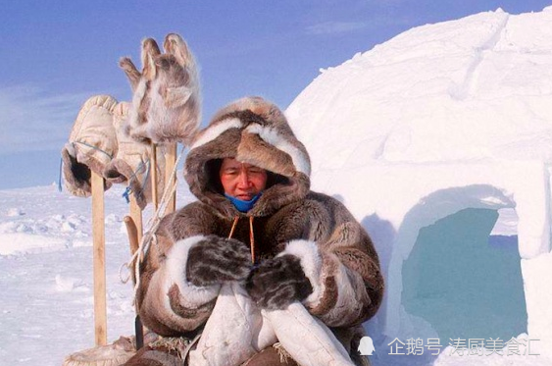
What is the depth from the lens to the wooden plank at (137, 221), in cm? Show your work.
Opposite edges: (135, 198), (138, 243)
Physical size across the line of sight ~ 26.8 cm
Apparent size = sqrt((138 - 135)**2 + (243 - 198)**2) = 45 px
Focal length ~ 640 px
Depth = focal length * physical size / apparent size = 640 * 26.8 / 45 = 381.2 cm
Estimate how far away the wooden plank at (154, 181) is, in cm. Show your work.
Opposite edges: (153, 143), (155, 210)
Physical size across the line of sight ~ 36.5 cm
Apparent size = sqrt((155 - 153)**2 + (210 - 143)**2) = 67 px
Depth = focal length * physical size / apparent size = 640 * 36.5 / 67 = 348.7 cm
